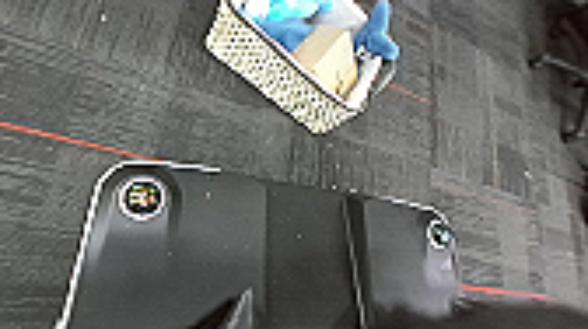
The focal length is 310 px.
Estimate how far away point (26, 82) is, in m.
0.60
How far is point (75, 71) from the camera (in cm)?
64.4
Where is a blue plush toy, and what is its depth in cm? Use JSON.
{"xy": [372, 40], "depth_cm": 80.5}
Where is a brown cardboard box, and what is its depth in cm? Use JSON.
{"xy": [323, 54], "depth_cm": 70.5}
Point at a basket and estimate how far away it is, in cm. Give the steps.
Pixel: (239, 43)
Edges: (214, 22), (339, 124)
Span in the image = √((339 − 214)² + (124 − 22)²) = 161 px
Real span ≈ 37.5 cm
Depth = focal length × real span ÷ span in the image = 310 × 37.5 ÷ 161 = 72.2 cm
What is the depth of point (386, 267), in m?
0.57
